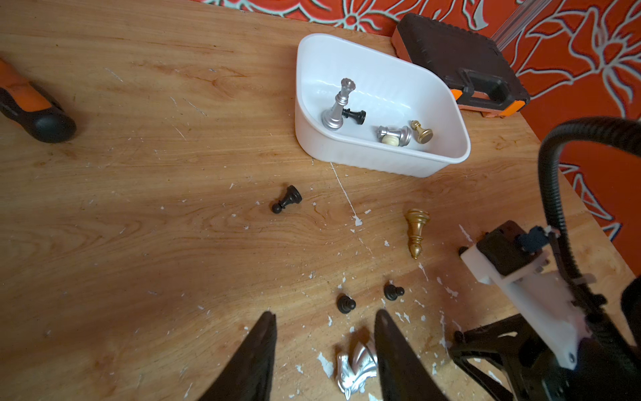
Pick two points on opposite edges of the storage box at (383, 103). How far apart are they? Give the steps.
Real size: about 16.8 cm
Edge pixels: (371, 170), (392, 56)
Size in the image = sqrt((392 - 371)^2 + (170 - 56)^2) = 116 px
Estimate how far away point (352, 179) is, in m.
0.30
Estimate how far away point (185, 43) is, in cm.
30.1
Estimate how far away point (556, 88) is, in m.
0.55
